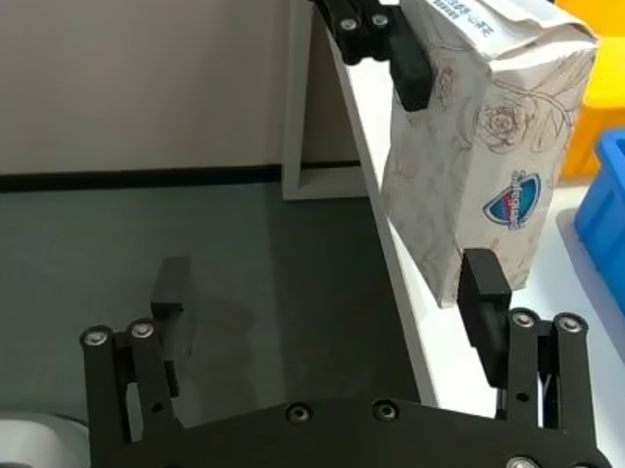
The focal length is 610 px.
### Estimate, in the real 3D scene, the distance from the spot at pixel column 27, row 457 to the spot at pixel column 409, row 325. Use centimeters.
Around 43.8 centimeters, point to point.

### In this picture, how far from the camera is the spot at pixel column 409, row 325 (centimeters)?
38.5 centimeters from the camera.

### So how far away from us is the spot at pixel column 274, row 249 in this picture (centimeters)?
124.4 centimeters.

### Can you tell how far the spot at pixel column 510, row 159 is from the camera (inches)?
Somewhere near 7.1 inches.

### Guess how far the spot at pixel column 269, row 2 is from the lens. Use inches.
Somewhere near 39.6 inches.

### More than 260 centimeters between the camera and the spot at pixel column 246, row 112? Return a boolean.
False

